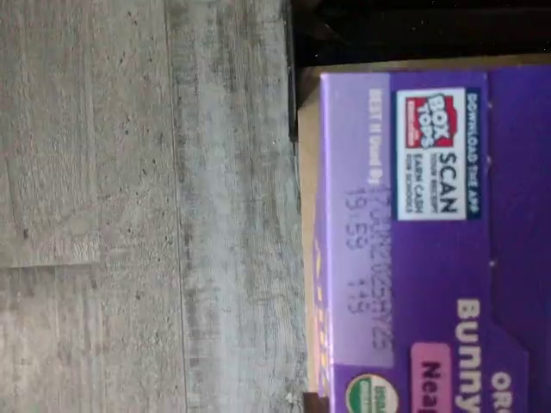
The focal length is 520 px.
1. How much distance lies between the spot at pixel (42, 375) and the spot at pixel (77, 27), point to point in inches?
9.9 in
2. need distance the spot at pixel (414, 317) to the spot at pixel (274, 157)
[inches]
11.3 in
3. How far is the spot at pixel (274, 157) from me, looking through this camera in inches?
14.8 in
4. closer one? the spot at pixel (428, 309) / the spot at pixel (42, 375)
the spot at pixel (428, 309)
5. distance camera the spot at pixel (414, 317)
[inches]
3.9 in
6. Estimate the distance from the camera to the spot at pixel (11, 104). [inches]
14.9 in
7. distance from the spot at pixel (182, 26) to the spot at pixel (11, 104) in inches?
5.4 in
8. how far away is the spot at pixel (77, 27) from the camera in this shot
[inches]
14.9 in
